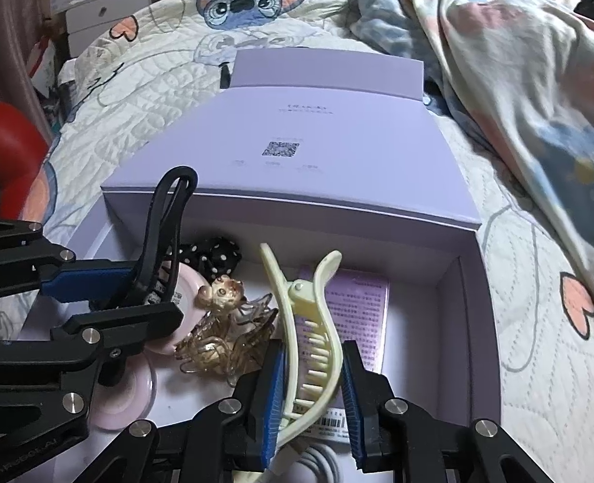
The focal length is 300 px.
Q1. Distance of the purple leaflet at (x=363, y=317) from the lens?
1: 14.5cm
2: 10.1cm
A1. 1

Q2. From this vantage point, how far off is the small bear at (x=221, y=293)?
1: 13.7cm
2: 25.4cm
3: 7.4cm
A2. 1

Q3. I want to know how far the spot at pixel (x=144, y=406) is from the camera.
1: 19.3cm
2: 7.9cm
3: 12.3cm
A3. 3

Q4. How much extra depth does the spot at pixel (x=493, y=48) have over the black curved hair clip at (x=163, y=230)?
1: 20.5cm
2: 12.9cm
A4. 2

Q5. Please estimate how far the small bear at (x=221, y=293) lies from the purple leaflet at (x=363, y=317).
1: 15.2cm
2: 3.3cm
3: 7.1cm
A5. 3

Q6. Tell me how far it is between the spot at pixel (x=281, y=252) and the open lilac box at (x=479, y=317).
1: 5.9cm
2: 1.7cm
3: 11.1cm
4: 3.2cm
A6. 3

